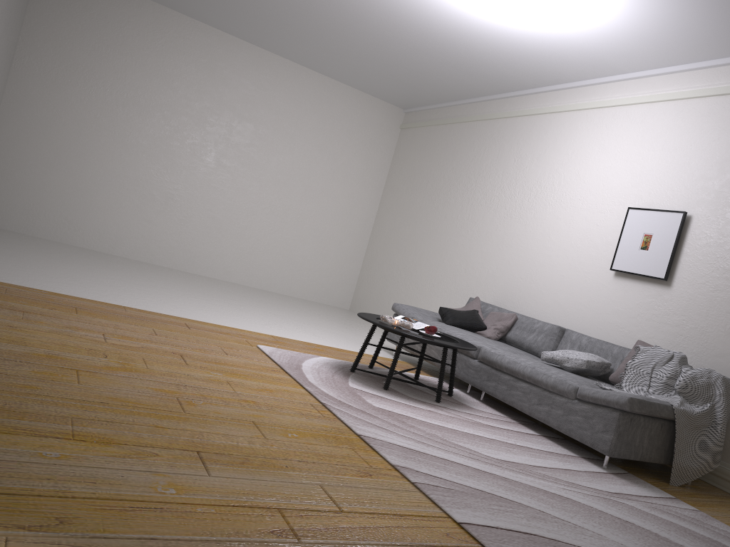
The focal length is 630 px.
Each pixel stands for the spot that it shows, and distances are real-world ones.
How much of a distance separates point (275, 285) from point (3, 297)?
5300mm

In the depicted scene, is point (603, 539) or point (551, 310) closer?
point (603, 539)

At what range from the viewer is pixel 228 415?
2.89 meters

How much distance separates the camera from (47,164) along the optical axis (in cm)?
763

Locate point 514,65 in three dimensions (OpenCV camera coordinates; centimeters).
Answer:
(129, -217, 658)

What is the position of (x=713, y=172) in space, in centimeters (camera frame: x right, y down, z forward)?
(255, -80, 499)

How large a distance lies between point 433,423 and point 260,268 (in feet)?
18.8

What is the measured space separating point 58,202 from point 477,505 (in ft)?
23.1

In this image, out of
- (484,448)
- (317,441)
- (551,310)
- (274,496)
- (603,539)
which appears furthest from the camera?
(551,310)

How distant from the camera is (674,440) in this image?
13.5 feet

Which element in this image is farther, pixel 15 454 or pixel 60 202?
pixel 60 202

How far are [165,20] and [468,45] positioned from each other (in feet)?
13.4

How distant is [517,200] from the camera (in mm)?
6961

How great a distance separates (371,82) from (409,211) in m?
1.85

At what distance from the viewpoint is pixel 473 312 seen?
6.20 m

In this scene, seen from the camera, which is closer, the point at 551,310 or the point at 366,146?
the point at 551,310

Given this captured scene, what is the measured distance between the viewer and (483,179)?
760cm

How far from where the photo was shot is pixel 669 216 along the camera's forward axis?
5.16 metres

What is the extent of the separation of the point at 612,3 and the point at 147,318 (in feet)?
13.7

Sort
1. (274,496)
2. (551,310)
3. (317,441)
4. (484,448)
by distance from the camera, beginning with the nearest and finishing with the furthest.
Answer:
(274,496)
(317,441)
(484,448)
(551,310)

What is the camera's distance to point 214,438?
255 centimetres

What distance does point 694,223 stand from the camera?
5.03m

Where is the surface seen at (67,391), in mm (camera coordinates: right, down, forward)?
(-1332, 484, 2606)
